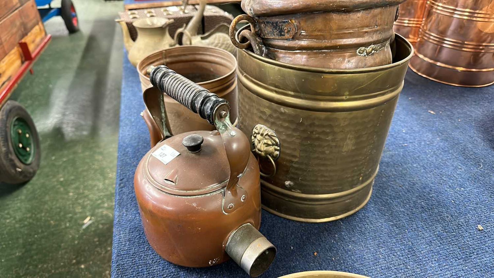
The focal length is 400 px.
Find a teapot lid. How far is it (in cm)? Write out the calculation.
Position in the image: (188, 164)
Edge pixels: (144, 169), (227, 159)
Size in pixels = √((227 − 144)² + (169 − 159)²) = 84 px
True size ≈ 13.0 cm
Distance = focal length × true size ÷ size in pixels = 400 × 13.0 ÷ 84 = 61.9 cm
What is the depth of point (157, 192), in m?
0.61
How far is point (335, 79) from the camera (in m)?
0.59
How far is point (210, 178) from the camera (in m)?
0.61
